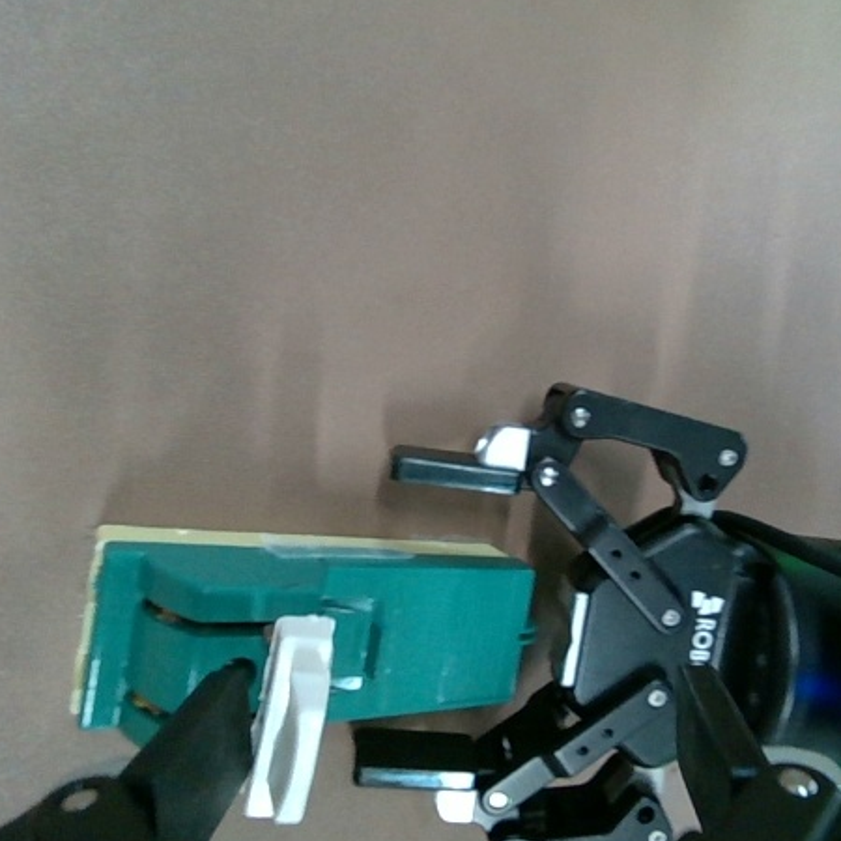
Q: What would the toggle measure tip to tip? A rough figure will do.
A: Estimated 0.04 m.
